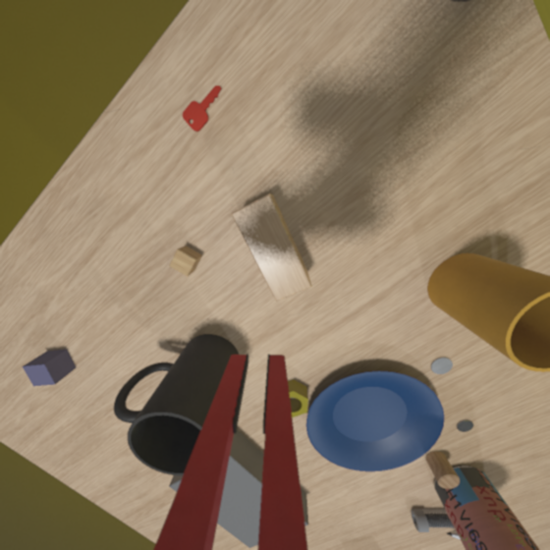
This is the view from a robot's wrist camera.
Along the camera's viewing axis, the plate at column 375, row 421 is 309 millimeters out.
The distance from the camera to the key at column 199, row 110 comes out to 206 millimeters.
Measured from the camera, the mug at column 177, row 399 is 192 millimeters away.
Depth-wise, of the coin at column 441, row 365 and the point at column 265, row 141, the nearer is the point at column 265, row 141.
